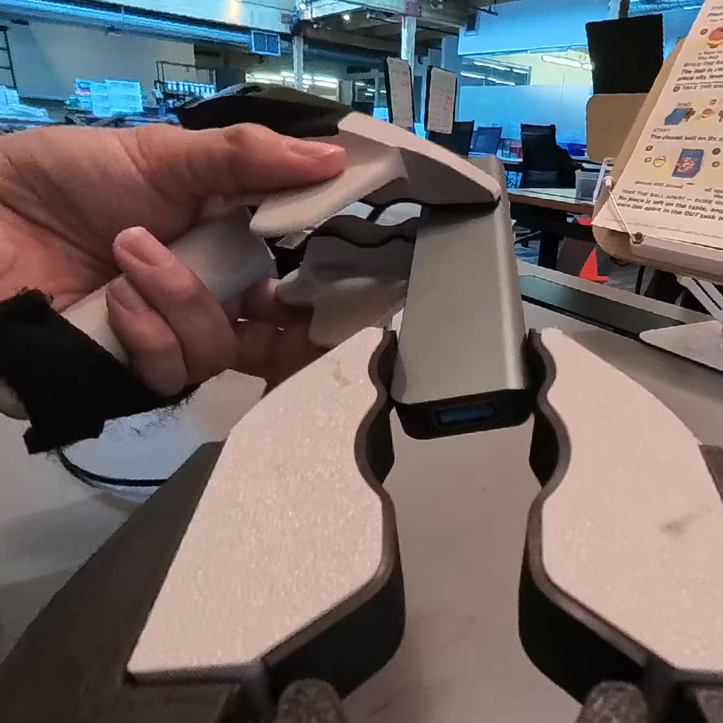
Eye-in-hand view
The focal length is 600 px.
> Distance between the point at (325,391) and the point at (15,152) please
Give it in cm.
15.3 cm
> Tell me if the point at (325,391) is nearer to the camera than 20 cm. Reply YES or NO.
YES
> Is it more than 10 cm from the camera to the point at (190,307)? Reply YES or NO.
YES
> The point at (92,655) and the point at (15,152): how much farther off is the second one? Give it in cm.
Close to 13.5 cm.
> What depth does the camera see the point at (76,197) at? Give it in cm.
20.3 cm.
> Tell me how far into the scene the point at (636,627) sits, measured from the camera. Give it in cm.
It's 6.2 cm away.
